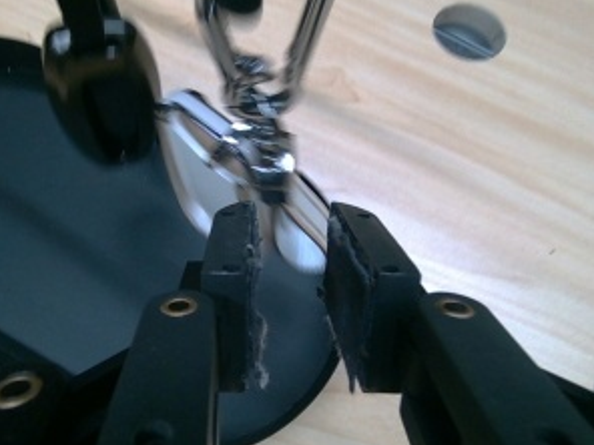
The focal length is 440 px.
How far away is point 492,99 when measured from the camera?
0.29 metres

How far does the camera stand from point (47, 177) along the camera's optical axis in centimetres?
24.0

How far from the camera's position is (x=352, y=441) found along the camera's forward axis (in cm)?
21.5

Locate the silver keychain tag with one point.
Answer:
[207,173]

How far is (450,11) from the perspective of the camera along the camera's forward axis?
0.32m

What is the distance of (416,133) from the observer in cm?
28.0

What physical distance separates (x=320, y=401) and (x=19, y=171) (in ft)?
0.69

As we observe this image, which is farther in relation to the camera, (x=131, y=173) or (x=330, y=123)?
(x=330, y=123)

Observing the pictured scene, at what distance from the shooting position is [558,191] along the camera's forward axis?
0.909 feet

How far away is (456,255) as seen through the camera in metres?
0.26

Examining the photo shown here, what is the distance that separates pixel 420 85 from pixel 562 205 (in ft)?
0.37

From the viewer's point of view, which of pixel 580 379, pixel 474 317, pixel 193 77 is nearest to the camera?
pixel 474 317

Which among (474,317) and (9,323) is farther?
(9,323)

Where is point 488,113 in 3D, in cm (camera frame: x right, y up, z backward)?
(12.2, 7.0, -29.1)

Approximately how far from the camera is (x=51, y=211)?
0.767ft

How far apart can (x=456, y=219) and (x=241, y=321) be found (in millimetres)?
214

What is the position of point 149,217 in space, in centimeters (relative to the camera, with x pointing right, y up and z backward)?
(-8.3, 0.3, -23.9)

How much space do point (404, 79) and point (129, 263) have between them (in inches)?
8.20
